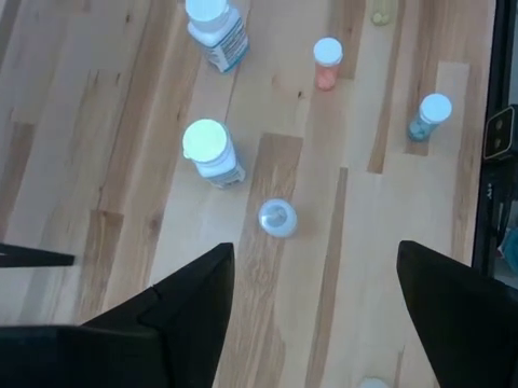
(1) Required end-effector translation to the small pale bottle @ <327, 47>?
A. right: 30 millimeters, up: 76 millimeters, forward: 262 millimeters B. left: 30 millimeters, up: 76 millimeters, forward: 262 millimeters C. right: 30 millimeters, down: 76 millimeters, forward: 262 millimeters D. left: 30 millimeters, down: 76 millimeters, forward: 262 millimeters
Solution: A.
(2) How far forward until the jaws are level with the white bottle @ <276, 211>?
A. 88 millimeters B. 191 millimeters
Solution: B.
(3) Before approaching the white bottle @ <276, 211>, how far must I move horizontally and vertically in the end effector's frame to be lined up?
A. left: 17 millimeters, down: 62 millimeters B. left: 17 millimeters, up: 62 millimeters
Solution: A.
